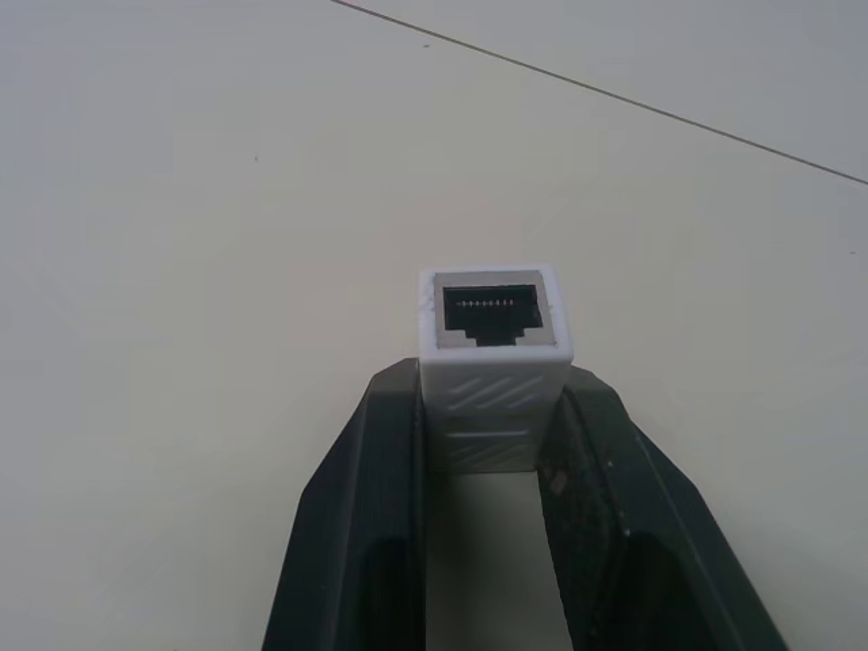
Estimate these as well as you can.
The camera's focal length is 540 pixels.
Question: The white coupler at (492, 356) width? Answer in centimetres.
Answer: About 2.0 cm.

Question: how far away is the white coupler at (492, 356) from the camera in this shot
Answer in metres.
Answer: Somewhere near 0.072 m.

